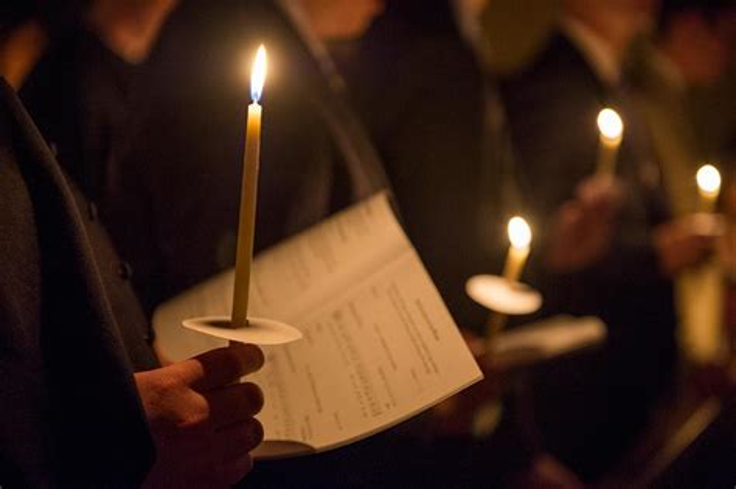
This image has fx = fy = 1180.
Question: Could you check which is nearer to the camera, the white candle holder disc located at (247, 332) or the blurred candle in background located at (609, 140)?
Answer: the white candle holder disc

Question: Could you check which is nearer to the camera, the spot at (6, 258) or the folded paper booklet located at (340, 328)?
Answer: the spot at (6, 258)

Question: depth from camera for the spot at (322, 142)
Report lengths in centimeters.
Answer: 112.4 centimeters

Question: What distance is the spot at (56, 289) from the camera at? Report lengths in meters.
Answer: 0.784 meters

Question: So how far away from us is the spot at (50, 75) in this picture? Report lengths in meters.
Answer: 1.003 meters

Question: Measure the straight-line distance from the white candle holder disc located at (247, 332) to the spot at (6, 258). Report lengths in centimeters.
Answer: 16.3 centimeters

